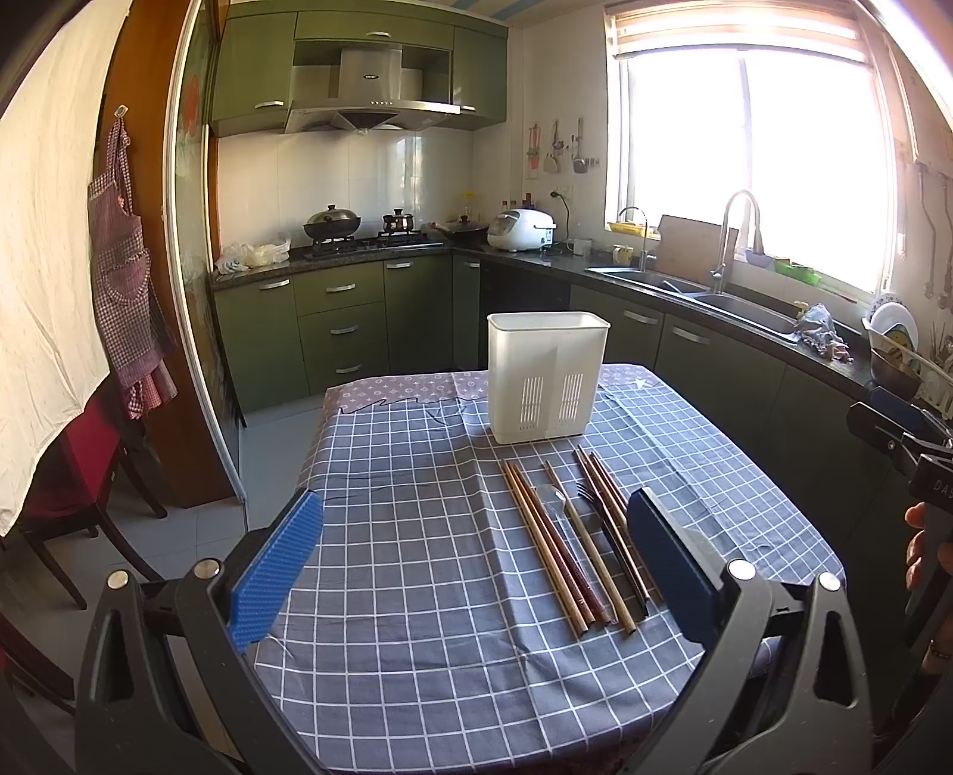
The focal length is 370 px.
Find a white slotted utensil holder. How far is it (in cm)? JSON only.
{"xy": [548, 378], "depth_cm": 43.2}
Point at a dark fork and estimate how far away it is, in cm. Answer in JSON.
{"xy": [589, 495], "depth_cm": 38.4}
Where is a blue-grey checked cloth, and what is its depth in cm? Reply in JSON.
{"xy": [416, 536], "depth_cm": 33.4}
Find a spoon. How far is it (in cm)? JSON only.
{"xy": [550, 498], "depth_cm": 38.3}
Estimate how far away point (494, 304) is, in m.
1.713
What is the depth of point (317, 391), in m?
1.855
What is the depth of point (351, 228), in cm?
174.2
